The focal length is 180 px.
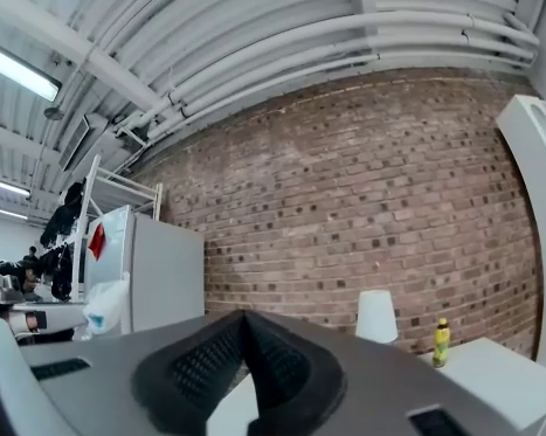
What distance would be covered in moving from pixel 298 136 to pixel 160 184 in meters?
1.208

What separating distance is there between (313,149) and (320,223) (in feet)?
1.573

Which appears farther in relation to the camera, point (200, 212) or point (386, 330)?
point (200, 212)

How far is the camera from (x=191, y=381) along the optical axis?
5.1 cm

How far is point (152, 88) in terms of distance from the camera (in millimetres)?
1283

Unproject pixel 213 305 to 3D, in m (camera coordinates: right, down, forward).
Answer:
(-0.373, 0.569, 1.019)

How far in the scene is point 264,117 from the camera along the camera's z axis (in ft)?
4.191

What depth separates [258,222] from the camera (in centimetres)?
106.4

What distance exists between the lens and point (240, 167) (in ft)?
3.991

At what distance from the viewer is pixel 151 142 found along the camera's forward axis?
143.5cm

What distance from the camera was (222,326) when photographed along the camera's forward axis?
79 millimetres

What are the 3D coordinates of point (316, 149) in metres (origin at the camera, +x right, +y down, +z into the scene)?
(0.277, -0.432, 1.072)

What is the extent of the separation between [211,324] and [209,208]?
3.988ft

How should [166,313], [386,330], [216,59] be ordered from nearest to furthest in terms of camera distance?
[386,330] < [166,313] < [216,59]

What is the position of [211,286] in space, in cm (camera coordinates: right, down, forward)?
(-39.7, 45.4, 105.8)

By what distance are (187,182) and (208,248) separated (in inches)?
24.51

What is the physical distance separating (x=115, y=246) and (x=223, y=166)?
0.917m

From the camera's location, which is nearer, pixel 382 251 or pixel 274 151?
pixel 382 251

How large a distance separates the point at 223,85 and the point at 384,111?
114.9 cm

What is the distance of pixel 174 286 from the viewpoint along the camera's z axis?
0.778 m

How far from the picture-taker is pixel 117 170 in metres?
1.688

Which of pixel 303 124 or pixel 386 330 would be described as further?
pixel 303 124

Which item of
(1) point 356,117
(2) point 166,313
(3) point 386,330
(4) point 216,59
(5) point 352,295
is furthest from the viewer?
(4) point 216,59
